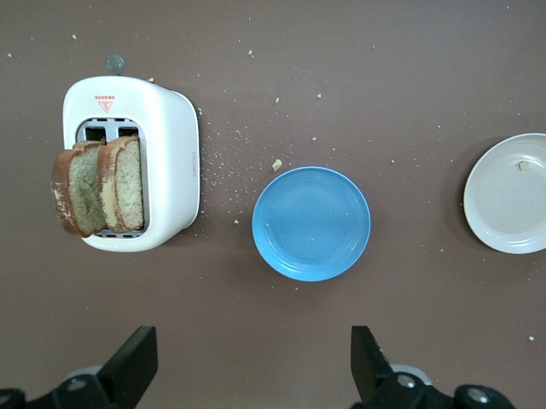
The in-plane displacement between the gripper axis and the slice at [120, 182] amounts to sixteen centimetres left and seven centimetres up.
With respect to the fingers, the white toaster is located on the left.
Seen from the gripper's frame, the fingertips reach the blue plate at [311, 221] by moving seven centimetres right, zero centimetres up and forty-one centimetres forward.
